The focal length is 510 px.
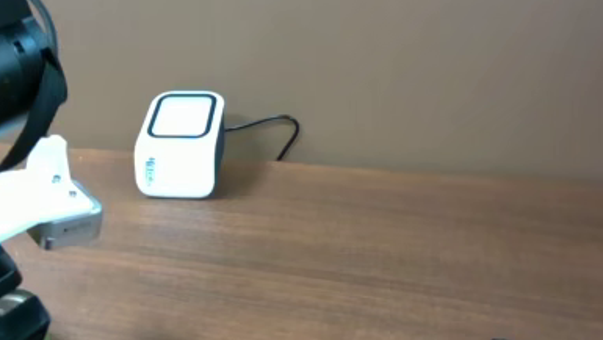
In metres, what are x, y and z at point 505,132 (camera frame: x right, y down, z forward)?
(0.231, -0.043, 0.618)

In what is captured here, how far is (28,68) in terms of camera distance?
233mm

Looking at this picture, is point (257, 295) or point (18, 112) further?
point (257, 295)

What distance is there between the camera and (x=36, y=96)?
241 millimetres

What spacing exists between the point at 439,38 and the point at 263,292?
1.150ft

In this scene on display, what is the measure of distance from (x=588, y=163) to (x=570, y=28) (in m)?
0.157

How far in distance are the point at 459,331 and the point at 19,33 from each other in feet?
1.109

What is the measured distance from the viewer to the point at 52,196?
289mm

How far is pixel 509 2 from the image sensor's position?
0.561 meters

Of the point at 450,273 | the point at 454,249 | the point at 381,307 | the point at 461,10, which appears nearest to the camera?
the point at 381,307

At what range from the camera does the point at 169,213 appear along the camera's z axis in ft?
1.692

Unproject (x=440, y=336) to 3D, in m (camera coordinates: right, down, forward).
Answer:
(0.096, 0.117, 0.370)

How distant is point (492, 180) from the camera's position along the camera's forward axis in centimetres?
60.4

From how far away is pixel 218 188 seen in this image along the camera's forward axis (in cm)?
57.1

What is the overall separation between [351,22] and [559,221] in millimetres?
296

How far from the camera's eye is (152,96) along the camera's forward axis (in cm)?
65.3

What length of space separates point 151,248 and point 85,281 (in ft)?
0.224

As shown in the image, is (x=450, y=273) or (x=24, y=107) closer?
(x=24, y=107)

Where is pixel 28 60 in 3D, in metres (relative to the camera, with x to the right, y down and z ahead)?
(-0.132, -0.054, 0.232)

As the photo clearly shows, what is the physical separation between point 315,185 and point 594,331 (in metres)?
0.293

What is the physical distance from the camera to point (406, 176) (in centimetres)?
61.2

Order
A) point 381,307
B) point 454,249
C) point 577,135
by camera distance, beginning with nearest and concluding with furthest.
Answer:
point 381,307 → point 454,249 → point 577,135

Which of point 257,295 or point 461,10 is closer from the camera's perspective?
point 257,295
